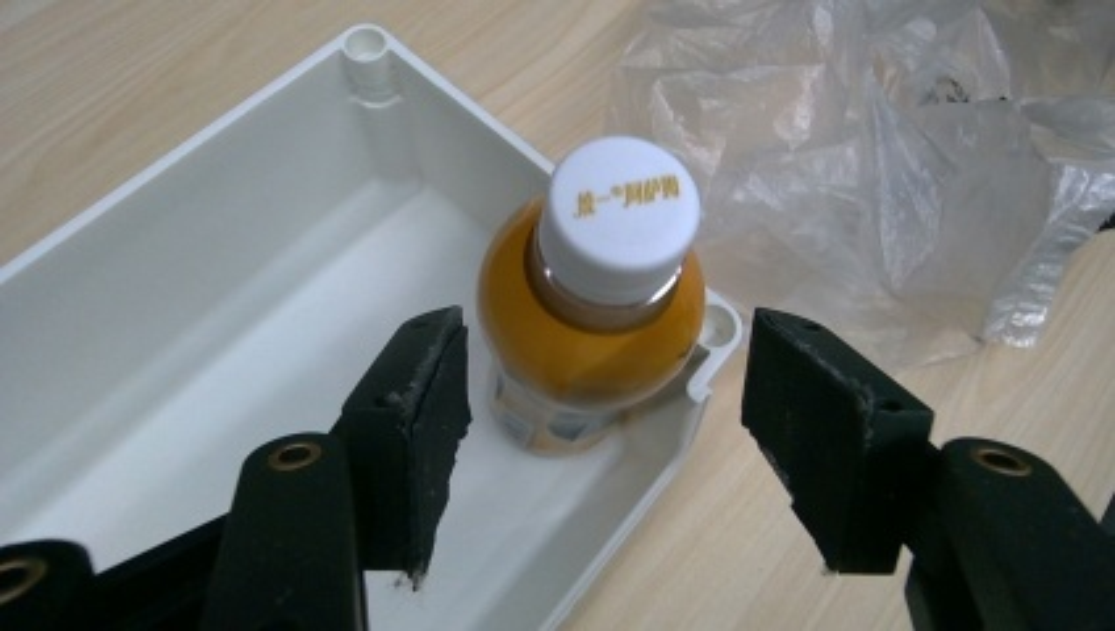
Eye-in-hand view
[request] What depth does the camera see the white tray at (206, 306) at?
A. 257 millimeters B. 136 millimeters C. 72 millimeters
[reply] A
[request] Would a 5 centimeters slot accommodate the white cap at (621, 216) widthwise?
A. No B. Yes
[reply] B
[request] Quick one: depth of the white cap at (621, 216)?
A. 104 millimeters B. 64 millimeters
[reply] A
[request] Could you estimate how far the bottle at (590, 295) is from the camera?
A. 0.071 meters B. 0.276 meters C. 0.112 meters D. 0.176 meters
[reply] C
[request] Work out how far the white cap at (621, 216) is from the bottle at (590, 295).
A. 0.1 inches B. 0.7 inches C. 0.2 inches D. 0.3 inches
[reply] B
